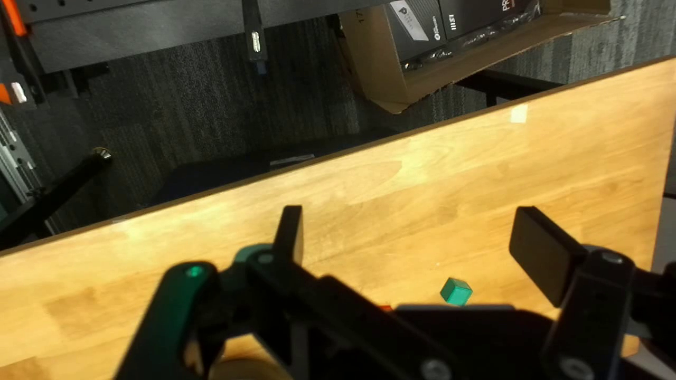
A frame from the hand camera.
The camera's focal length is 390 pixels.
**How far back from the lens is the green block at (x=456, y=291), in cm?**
Approx. 61.5 cm

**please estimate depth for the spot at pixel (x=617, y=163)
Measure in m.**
Approx. 0.585 m

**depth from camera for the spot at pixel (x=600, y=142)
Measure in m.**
Approx. 0.564 m

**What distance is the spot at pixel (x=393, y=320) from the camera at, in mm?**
Approx. 82 mm

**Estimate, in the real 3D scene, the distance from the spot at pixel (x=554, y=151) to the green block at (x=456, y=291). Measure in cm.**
Approx. 25.6 cm

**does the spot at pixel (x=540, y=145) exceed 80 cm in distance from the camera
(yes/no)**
No

